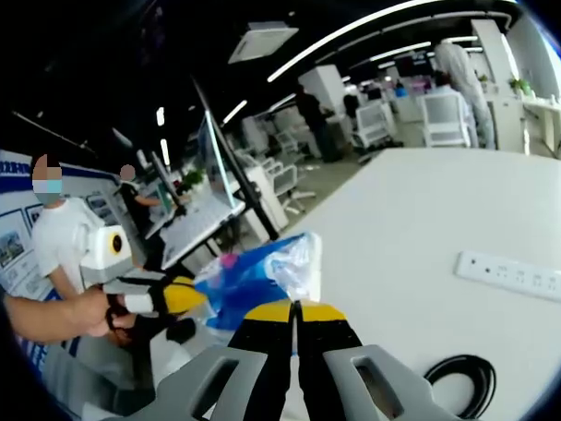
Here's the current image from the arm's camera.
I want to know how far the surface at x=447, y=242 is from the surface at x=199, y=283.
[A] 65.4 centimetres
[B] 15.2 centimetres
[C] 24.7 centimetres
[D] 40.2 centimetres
D

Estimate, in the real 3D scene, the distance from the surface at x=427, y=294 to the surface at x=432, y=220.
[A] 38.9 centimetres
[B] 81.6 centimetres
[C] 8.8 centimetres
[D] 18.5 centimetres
D

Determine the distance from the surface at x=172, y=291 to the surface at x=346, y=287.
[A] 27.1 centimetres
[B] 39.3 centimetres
A

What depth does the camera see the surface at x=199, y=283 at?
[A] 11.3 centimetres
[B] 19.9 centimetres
B

